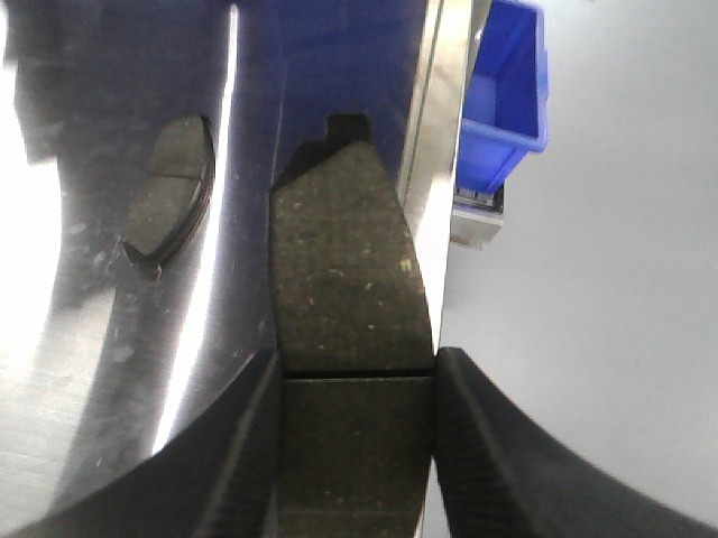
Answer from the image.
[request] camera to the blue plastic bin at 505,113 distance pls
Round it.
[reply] 46 inches
